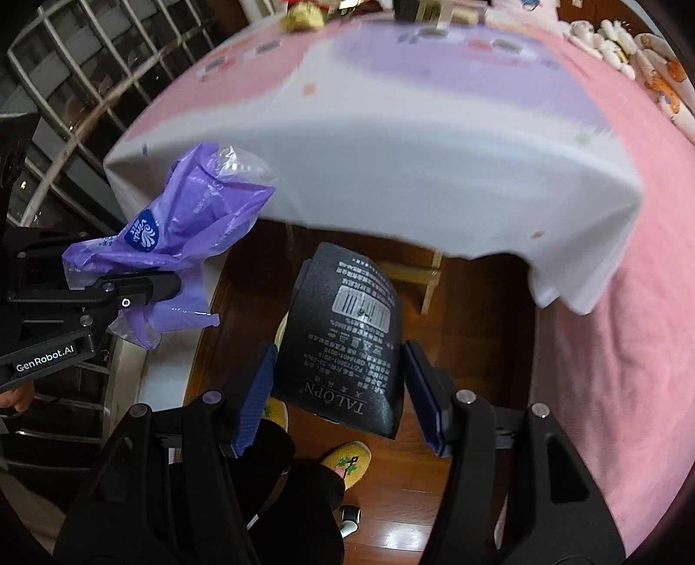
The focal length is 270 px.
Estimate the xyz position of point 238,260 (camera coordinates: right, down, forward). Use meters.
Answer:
(-0.373, -0.049, 0.908)

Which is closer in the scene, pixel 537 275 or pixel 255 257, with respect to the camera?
pixel 537 275

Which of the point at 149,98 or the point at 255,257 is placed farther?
the point at 255,257

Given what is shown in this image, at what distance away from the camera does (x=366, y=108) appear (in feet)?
0.569

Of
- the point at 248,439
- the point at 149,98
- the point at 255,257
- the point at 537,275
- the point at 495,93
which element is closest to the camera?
the point at 248,439

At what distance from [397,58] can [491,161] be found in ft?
0.528

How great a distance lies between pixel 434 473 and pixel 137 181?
93.8 cm

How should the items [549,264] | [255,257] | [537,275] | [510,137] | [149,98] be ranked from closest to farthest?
[510,137] → [549,264] → [537,275] → [149,98] → [255,257]

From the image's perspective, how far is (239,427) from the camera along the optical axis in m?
0.067

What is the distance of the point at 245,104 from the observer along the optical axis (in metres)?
0.218

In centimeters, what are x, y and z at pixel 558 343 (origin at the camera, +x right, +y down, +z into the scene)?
(34.3, 10.9, 31.3)

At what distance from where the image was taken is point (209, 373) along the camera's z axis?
780 mm

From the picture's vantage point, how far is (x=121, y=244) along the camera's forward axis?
117 millimetres

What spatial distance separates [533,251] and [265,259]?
831 millimetres

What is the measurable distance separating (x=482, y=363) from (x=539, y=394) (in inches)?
13.03

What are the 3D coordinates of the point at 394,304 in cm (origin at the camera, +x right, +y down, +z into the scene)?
(2.5, 1.4, 12.9)

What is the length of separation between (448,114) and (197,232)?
186 millimetres

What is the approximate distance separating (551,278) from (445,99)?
0.707ft

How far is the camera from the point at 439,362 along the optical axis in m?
0.693

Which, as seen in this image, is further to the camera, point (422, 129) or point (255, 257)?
point (255, 257)

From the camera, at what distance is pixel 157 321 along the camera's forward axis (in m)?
0.131

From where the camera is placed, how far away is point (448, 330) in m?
0.723

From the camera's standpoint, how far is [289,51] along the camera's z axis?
0.273 m
